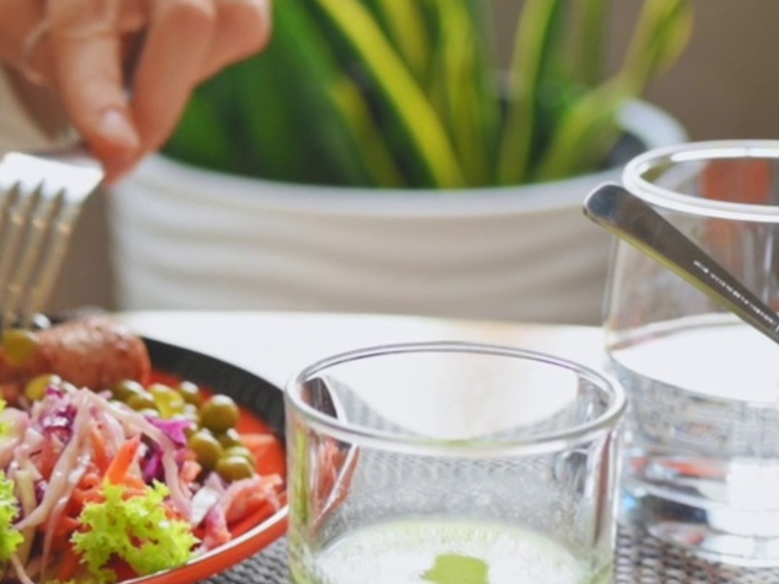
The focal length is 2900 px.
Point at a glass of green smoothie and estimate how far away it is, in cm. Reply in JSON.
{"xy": [446, 551], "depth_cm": 64.6}
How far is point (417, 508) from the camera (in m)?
0.65
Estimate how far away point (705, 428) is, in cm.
75.6
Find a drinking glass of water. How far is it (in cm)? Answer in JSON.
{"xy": [725, 366], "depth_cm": 76.4}
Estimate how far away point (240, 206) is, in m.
1.42
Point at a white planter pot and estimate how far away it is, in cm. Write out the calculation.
Position in the image: (367, 242)
Edge pixels: (115, 242), (607, 242)
Span in pixels = 607 - 115 = 492 px
True span: about 23.8 cm
Depth = focal length * true span / span in pixels = 2900 * 23.8 / 492 = 140.3 cm
